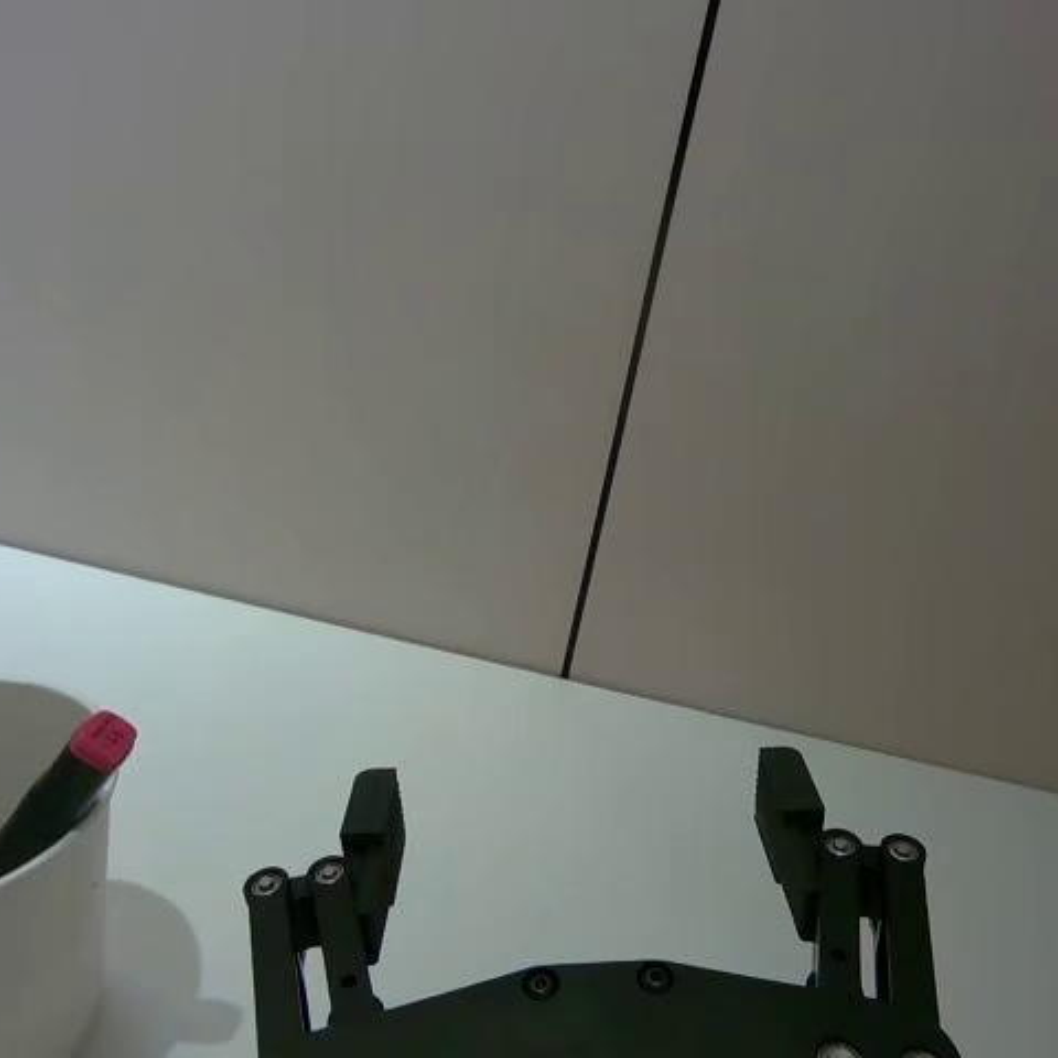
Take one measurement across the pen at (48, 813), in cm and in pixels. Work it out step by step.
Actual span ~ 1.4 cm
Opposite edges: (25, 796), (69, 830)
Apparent span = sqrt((69 - 25)**2 + (830 - 796)**2) = 56 px
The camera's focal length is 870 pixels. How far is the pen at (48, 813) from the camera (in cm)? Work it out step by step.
Distance = focal length * actual span / apparent span = 870 * 1.4 / 56 = 21.8 cm
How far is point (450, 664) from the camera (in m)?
0.478
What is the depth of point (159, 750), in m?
0.398
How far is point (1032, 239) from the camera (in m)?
0.332
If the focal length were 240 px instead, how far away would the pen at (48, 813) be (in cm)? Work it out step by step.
Distance = focal length * actual span / apparent span = 240 * 1.4 / 56 = 6.0 cm
